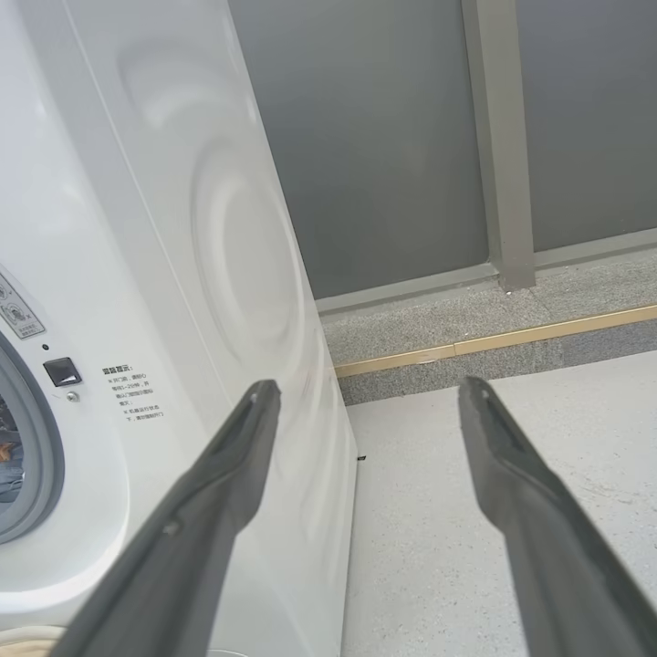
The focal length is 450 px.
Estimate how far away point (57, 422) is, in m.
0.365
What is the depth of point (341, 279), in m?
1.212
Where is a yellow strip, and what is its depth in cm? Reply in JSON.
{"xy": [528, 334], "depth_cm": 98.7}
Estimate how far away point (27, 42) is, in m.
0.237
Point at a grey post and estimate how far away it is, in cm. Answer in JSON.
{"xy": [507, 124], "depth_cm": 99.3}
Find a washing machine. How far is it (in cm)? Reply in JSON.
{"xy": [49, 293], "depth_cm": 29.6}
